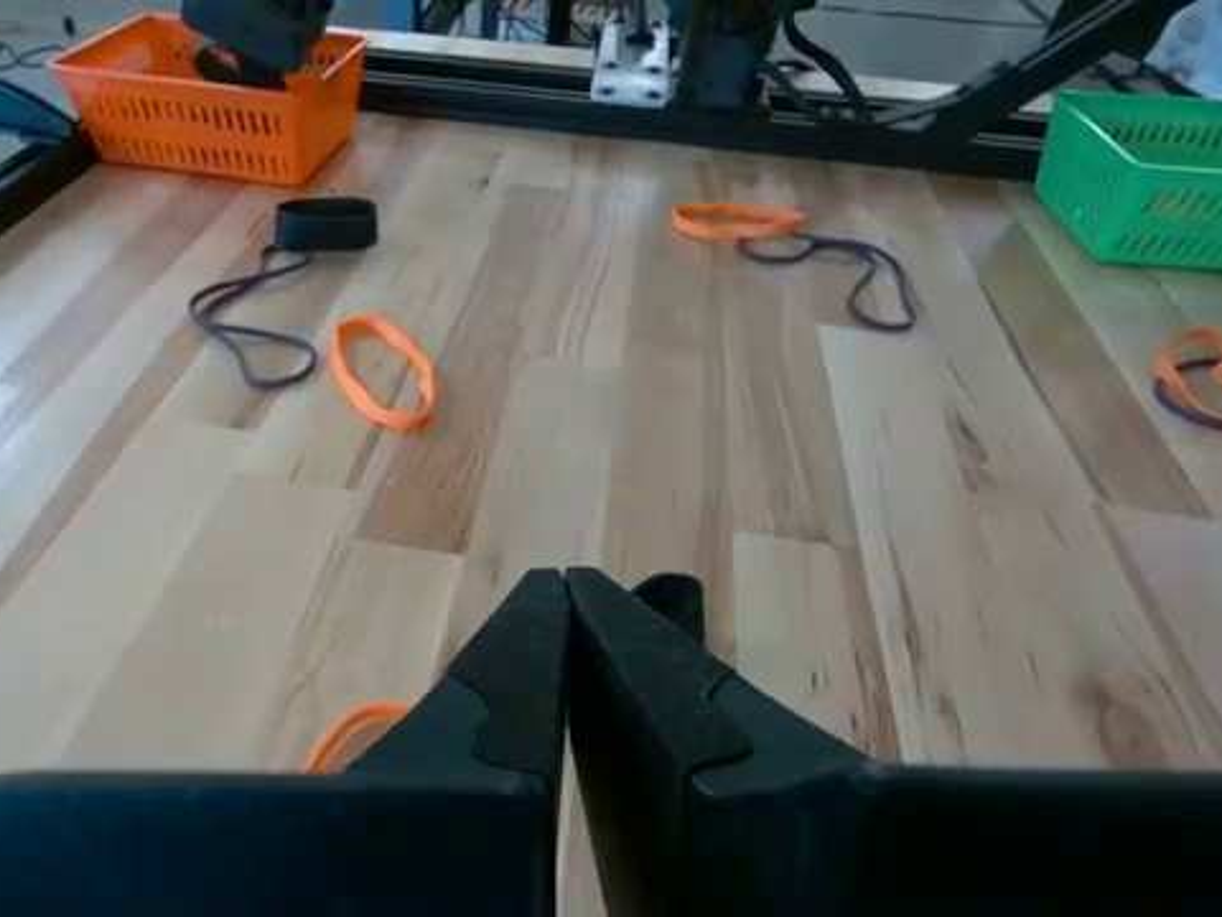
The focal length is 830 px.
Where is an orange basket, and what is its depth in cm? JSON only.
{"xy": [179, 123], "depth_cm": 45.2}
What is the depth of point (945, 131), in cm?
50.8
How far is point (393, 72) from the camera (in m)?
0.599
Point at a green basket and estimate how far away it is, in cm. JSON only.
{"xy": [1169, 174], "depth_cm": 39.6}
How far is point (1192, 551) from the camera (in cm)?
28.5
